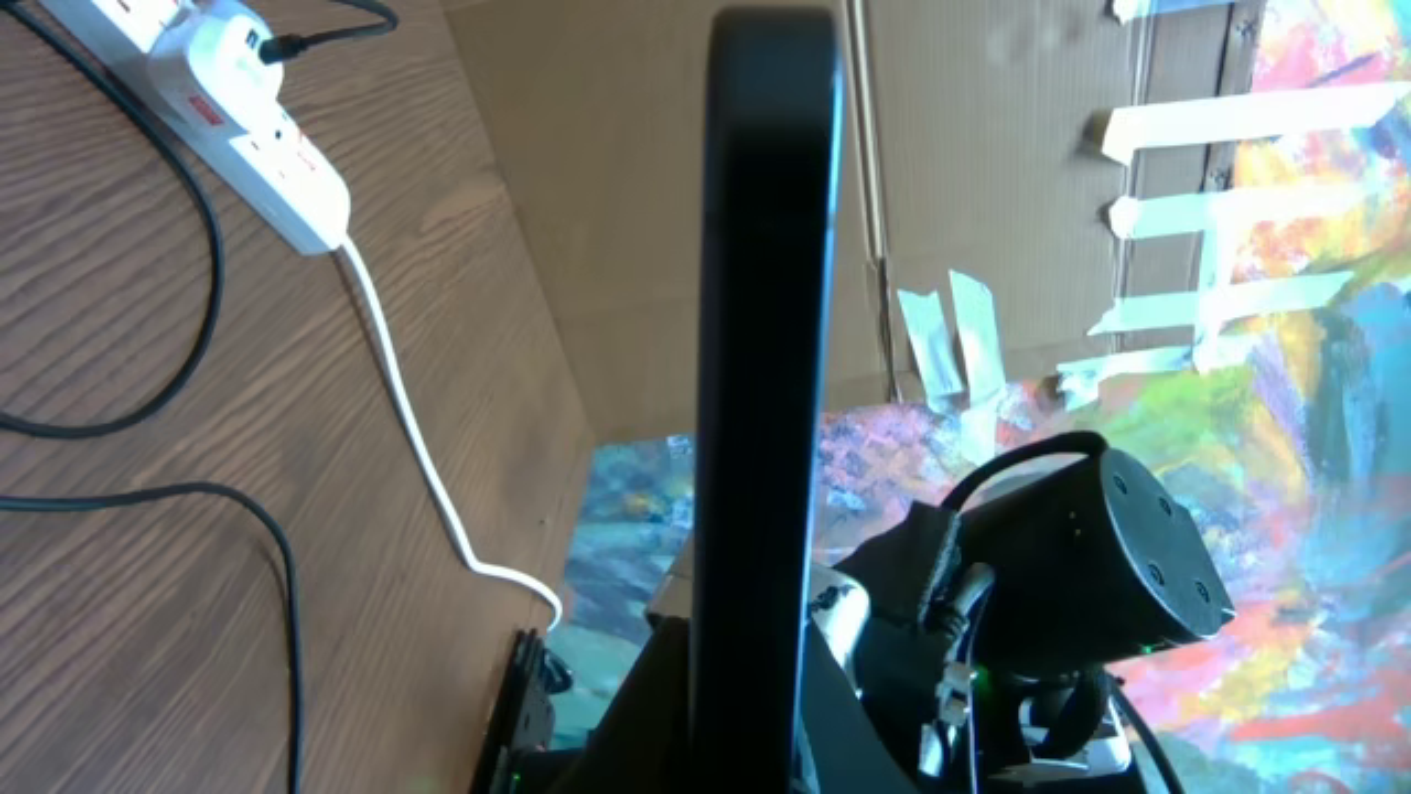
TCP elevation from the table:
29.3 cm
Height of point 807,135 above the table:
31.5 cm
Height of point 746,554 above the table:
30.5 cm
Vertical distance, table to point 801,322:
31.3 cm
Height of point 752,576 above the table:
30.6 cm
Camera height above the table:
31.2 cm
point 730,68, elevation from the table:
31.1 cm
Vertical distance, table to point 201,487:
0.0 cm
